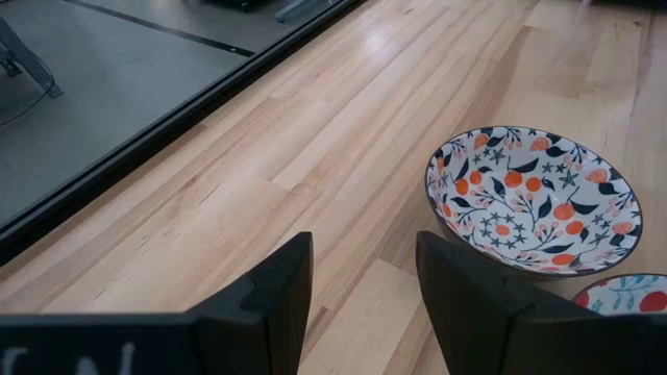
Which one is farther, camera-wise: pixel (x=377, y=174) or pixel (x=591, y=206)? Answer in JSON. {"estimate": "pixel (x=377, y=174)"}
How far away from the viewer does pixel (x=191, y=82) sit (mm)? Answer in JSON. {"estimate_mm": 2120}
Let me know the depth of pixel (x=558, y=163). Report lengths in mm. Answer in JSON. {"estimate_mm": 237}
Could you estimate how far pixel (x=578, y=220) is from the camera (mm)? Answer in JSON. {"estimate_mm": 224}
Check whether pixel (x=130, y=350) lies at a greater depth than pixel (x=490, y=143). Answer in JSON. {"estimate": false}
If I drew a straight line from pixel (x=578, y=220) to pixel (x=490, y=143), how long would it be (mm)? Answer in JSON. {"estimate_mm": 77}
